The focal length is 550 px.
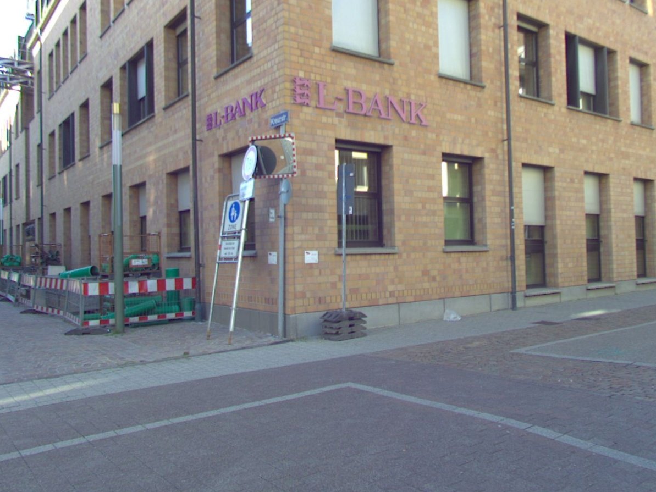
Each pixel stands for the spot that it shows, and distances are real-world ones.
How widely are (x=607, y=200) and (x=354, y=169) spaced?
421 inches

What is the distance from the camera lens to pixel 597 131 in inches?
640

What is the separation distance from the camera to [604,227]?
1689 cm

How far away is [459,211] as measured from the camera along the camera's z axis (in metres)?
13.4

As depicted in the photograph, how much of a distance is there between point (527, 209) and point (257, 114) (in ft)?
26.0

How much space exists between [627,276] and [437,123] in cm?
910

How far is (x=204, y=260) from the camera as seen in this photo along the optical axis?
39.7 ft

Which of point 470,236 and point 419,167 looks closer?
point 419,167

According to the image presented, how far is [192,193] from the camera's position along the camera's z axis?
41.4 ft

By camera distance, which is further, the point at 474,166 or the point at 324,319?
the point at 474,166

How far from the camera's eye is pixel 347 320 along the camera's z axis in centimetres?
946

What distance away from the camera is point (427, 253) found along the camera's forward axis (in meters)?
11.7

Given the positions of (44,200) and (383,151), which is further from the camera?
(44,200)

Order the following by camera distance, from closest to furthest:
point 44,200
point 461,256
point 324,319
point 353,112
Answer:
1. point 324,319
2. point 353,112
3. point 461,256
4. point 44,200

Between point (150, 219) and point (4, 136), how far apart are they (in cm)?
3127

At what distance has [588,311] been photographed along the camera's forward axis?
13373mm

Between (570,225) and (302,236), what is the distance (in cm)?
895

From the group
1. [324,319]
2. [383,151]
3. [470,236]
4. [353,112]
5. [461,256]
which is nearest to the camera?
[324,319]

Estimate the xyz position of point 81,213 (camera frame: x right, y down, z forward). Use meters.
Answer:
(-9.69, -1.24, 21.02)

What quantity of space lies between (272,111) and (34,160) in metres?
23.9

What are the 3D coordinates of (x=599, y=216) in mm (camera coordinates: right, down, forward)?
(8142, -882, 16969)

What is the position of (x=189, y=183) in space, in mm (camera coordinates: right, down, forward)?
(-3445, -1502, 13469)

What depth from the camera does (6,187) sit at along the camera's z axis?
36984 millimetres
